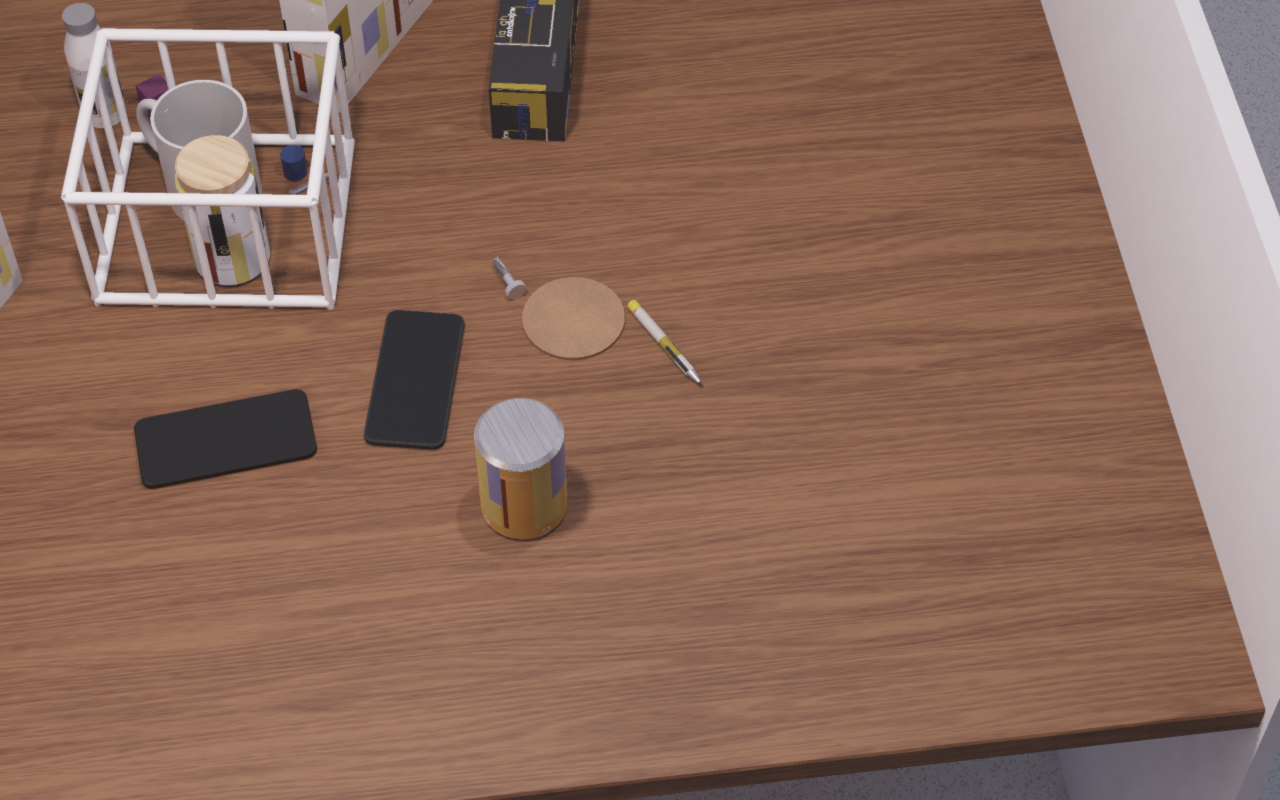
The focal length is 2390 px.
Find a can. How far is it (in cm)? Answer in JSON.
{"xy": [521, 468], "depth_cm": 194.2}
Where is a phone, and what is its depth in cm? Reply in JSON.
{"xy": [414, 380], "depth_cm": 211.9}
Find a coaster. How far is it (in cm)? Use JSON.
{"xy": [573, 318], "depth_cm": 216.5}
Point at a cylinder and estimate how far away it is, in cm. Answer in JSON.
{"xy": [293, 162], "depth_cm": 224.8}
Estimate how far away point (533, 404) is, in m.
1.977
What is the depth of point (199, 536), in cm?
203.2
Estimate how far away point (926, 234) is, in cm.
222.9
